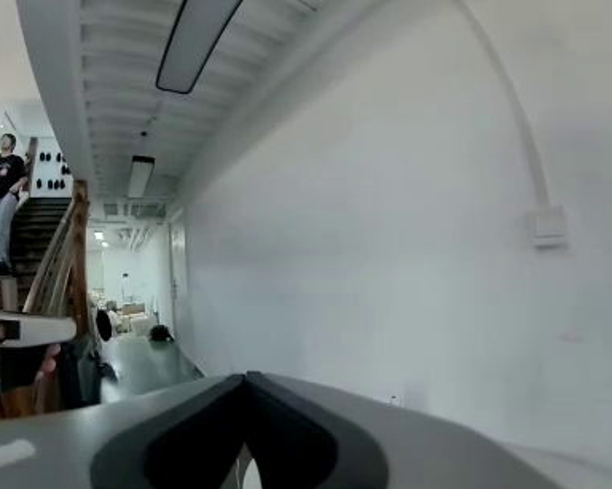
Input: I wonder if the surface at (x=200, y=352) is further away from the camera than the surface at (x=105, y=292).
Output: No
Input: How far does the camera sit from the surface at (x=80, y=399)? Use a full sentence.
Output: The surface at (x=80, y=399) lies at roughly 3.9ft from the camera.
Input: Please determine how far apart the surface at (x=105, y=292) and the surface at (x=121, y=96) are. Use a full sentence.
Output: In the real scene, the surface at (x=105, y=292) and the surface at (x=121, y=96) are separated by 12.8ft, point to point.
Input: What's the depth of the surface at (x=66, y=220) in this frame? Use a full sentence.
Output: From the lens, the surface at (x=66, y=220) is about 4.5ft away.
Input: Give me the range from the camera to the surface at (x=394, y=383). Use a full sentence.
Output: The surface at (x=394, y=383) appears at a camera distance of 2.6ft.
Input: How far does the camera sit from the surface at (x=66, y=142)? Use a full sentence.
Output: The distance from the camera to the surface at (x=66, y=142) is 4.1ft.
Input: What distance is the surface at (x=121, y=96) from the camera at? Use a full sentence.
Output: The camera sees the surface at (x=121, y=96) at a depth of 4.2ft.
